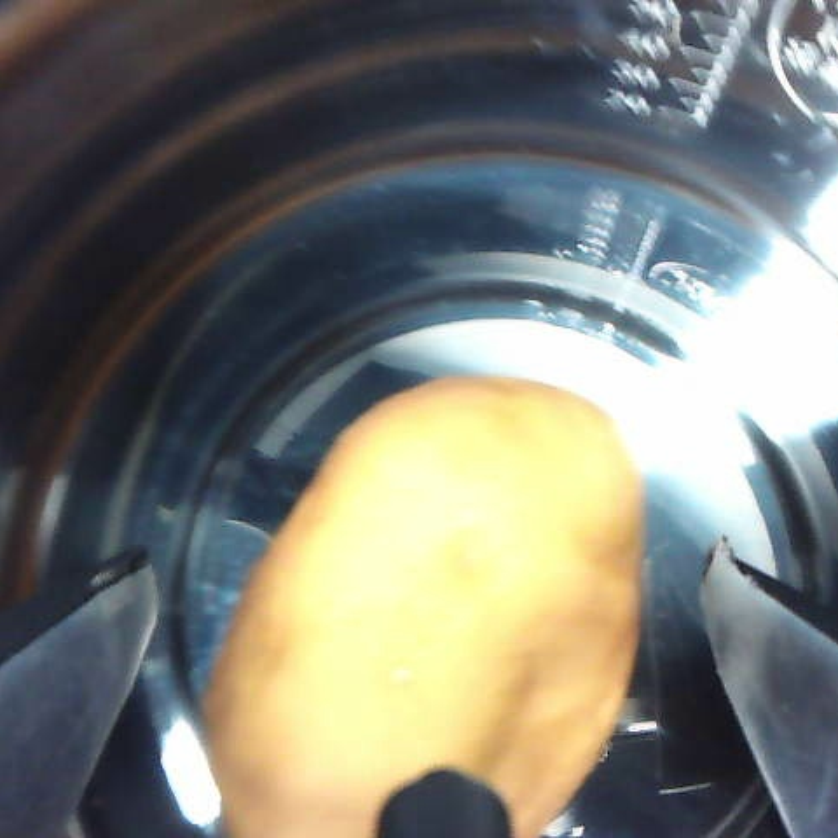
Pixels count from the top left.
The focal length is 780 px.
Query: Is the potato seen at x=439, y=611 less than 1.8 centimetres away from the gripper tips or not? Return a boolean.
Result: False
